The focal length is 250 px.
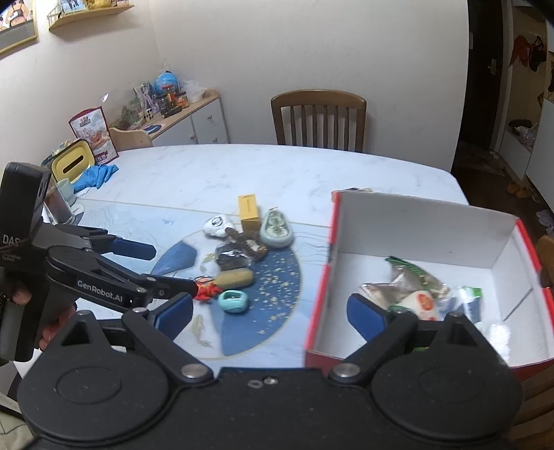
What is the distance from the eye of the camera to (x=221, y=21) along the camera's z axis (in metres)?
0.956

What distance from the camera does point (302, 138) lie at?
1260mm

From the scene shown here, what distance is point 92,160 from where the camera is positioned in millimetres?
770

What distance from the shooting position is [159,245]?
0.447 meters

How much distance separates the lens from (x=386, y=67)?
92.3cm

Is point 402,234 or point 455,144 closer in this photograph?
point 402,234

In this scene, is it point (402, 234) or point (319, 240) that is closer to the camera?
point (402, 234)

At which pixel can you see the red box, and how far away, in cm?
[427, 233], 31.4 cm

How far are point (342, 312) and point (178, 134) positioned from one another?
3.346 ft

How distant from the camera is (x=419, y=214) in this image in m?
0.300

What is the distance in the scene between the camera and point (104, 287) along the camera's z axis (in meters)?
0.150

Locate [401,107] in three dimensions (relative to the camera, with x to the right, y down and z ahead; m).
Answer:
(0.635, -0.629, 1.035)

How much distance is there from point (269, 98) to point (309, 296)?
1.194m

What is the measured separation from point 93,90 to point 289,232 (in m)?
1.133

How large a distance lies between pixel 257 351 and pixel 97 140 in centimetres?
94.1

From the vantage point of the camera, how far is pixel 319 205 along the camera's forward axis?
477mm

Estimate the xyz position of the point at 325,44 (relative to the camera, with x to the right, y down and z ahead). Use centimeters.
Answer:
(24.9, -89.2, 93.8)

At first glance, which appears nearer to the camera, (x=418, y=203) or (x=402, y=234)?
(x=418, y=203)
